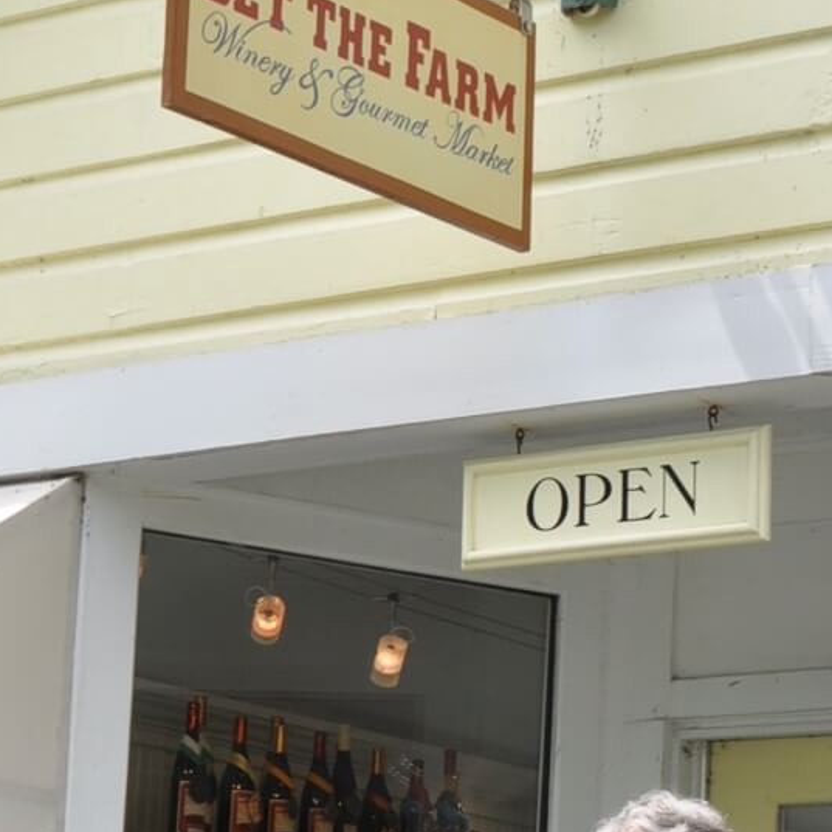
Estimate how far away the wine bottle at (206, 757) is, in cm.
611.7
